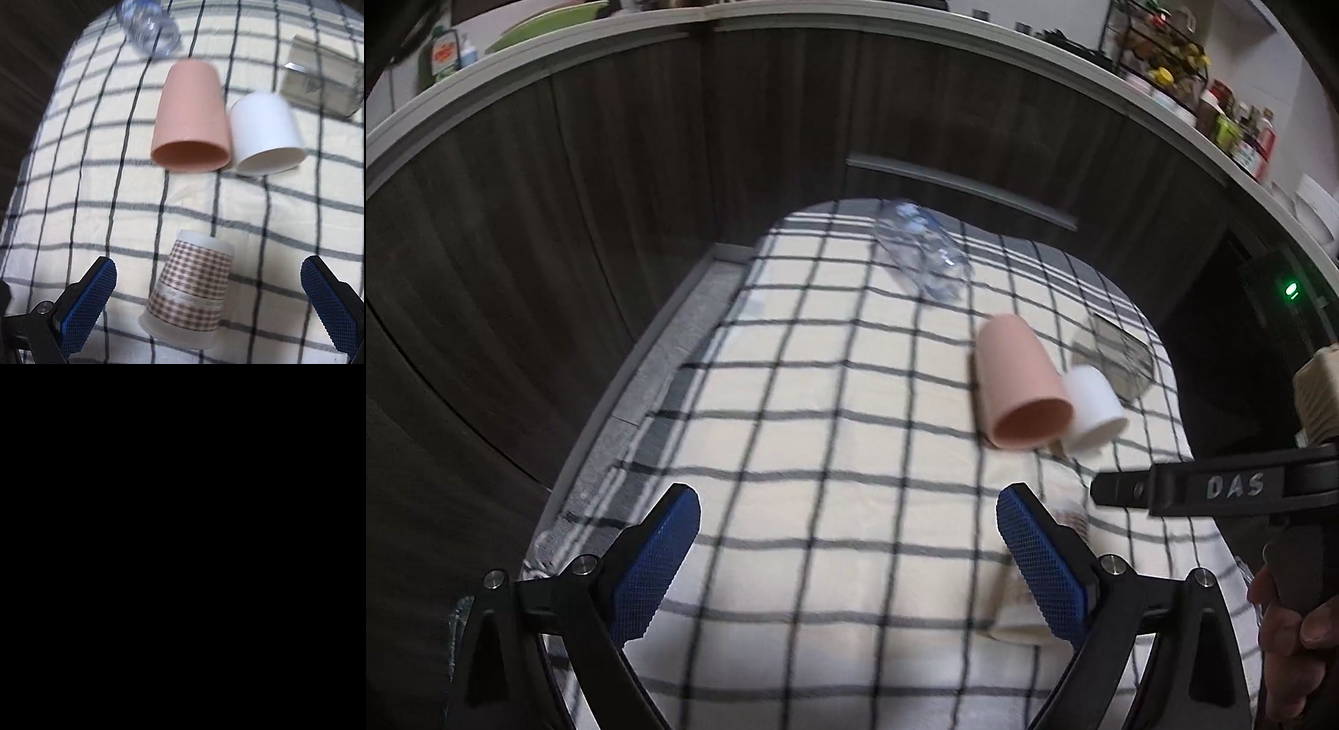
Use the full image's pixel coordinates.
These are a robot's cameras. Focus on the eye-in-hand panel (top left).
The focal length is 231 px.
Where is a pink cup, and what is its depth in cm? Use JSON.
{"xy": [192, 117], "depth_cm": 17.9}
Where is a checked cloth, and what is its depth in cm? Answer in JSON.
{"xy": [336, 217], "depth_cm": 21.1}
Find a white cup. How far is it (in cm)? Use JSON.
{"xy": [264, 131], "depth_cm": 17.3}
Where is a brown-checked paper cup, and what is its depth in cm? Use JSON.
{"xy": [192, 287], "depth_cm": 16.2}
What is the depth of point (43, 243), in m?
0.25
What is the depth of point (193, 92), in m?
0.19
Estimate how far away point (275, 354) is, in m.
0.19
